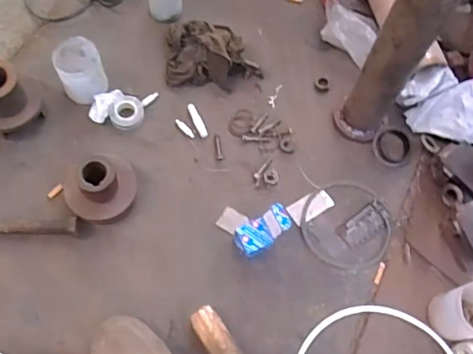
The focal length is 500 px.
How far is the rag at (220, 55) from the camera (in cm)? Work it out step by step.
Opposite edges: (165, 70), (262, 70)
Physical size ≈ 18.4 cm
Size in pixels = 262 - 165 = 97 px
Depth = focal length · physical size / size in pixels = 500 · 18.4 / 97 = 94.8 cm
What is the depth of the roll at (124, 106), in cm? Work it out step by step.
Opposite edges: (108, 112), (144, 112)
Physical size ≈ 6.4 cm
Size in pixels = 144 - 108 = 36 px
Depth = focal length · physical size / size in pixels = 500 · 6.4 / 36 = 88.9 cm
